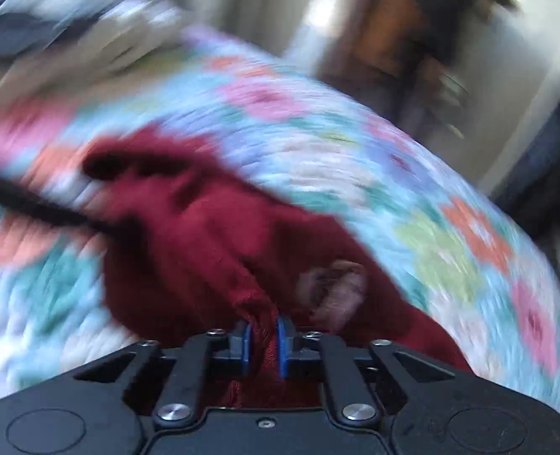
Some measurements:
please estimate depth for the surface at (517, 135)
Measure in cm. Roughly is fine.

about 91 cm

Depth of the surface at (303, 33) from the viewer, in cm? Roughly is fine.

about 90 cm

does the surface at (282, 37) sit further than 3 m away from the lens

no

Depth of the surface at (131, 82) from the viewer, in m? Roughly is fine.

about 0.44 m

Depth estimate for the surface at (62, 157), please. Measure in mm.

about 270 mm

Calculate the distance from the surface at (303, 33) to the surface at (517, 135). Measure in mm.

about 866 mm

